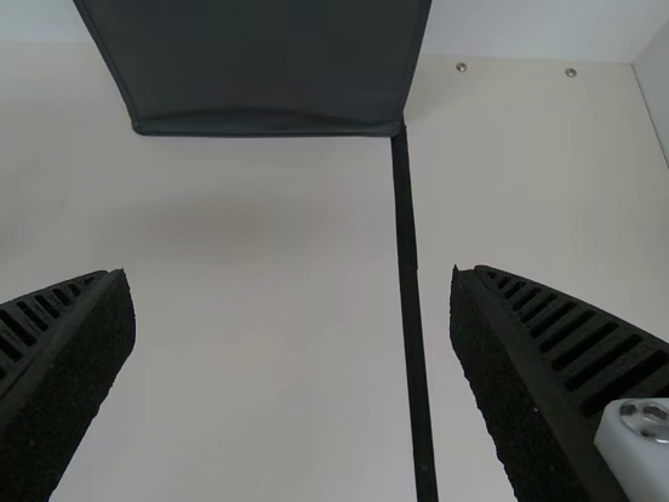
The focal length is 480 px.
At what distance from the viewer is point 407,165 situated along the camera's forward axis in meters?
0.526

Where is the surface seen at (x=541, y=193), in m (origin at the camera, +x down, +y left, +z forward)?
(-0.063, -0.226, 0.522)

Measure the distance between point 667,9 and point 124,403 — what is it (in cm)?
70.9

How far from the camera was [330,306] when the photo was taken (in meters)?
0.451

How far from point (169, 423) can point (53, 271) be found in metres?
0.188

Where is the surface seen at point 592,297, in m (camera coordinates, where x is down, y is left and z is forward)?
(0.046, -0.256, 0.474)

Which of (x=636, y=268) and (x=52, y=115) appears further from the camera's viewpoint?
(x=52, y=115)

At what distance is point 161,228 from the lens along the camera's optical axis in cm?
47.4

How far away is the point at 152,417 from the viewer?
399mm

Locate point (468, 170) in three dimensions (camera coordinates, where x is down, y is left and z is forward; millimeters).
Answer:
(-89, -148, 529)

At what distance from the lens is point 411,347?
0.440 meters

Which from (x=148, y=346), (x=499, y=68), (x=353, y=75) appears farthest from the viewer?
(x=499, y=68)

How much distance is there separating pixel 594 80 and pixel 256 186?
448 mm

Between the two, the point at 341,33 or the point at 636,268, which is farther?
the point at 636,268

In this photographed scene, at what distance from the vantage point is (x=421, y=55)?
23.60 inches

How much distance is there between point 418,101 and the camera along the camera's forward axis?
56.7 centimetres

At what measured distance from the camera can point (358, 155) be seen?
52.8 cm

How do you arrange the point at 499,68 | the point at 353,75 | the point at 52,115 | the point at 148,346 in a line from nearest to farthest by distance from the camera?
the point at 148,346, the point at 353,75, the point at 52,115, the point at 499,68

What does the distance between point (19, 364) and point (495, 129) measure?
55.9 cm

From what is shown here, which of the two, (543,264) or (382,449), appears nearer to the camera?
(382,449)

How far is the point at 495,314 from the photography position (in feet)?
0.311

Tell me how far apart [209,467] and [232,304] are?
0.140 metres

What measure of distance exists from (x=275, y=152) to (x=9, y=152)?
0.287 meters
